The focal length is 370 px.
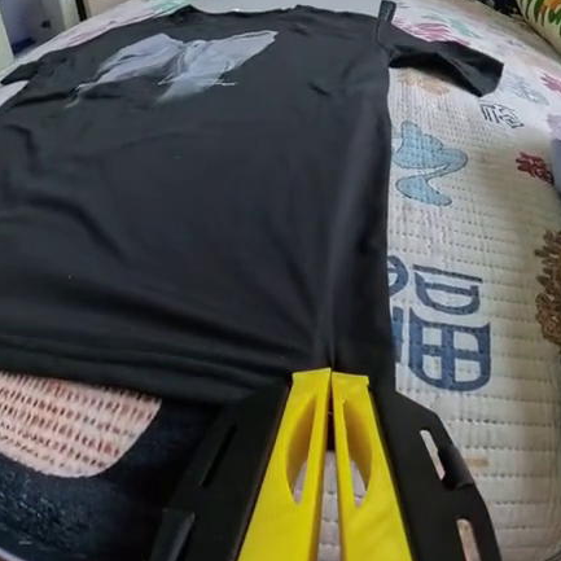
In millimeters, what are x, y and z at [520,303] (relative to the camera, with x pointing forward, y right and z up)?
(294, 218, -10)

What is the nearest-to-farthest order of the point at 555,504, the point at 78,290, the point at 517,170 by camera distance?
1. the point at 555,504
2. the point at 78,290
3. the point at 517,170

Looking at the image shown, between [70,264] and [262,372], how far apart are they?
20.0cm

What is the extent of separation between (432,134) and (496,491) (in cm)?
44.9

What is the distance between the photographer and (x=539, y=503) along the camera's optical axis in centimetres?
18.6

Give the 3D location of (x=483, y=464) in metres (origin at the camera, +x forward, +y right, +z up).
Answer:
(0.208, 0.144, -0.122)

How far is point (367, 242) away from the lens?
329 mm

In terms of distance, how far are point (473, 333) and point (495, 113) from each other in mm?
454

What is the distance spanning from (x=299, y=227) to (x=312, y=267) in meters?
0.05

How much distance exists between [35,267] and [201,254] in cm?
15.8

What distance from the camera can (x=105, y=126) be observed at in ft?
1.53

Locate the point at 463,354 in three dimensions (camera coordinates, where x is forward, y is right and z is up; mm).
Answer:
(263, 145, -53)

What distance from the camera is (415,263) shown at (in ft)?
1.07

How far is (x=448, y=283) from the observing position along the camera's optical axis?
310mm

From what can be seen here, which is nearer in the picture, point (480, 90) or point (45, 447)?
point (45, 447)

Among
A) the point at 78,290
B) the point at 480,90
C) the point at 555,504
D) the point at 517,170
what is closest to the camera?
the point at 555,504

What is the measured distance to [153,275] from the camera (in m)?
0.29

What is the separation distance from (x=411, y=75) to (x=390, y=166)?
317mm

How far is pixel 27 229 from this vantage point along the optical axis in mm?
338

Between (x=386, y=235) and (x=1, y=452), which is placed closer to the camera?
(x=1, y=452)

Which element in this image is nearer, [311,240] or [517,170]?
[311,240]

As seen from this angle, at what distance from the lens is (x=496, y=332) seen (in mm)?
276

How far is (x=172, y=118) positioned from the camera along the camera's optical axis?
46.2 cm
